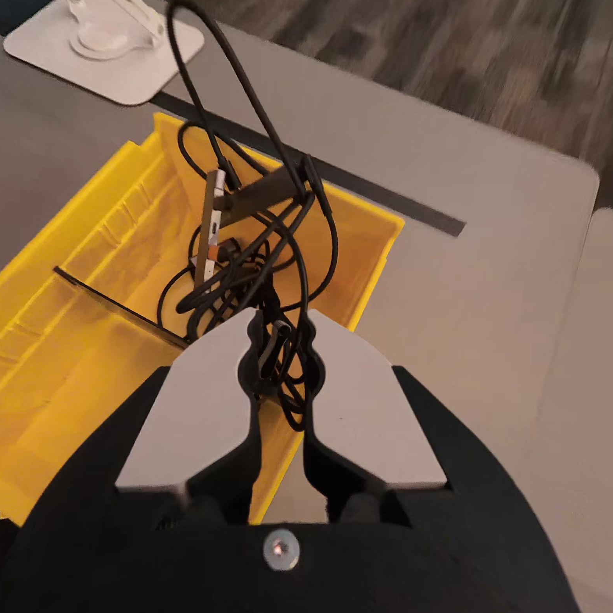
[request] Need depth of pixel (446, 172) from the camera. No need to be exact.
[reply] Depth: 0.39 m.
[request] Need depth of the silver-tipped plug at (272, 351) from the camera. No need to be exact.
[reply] Depth: 0.18 m.
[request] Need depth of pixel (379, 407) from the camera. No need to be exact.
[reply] Depth: 0.08 m.
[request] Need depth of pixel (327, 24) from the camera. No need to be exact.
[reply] Depth: 1.74 m.
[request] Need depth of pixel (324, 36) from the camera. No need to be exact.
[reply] Depth: 1.69 m.
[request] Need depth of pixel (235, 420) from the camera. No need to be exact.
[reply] Depth: 0.07 m.
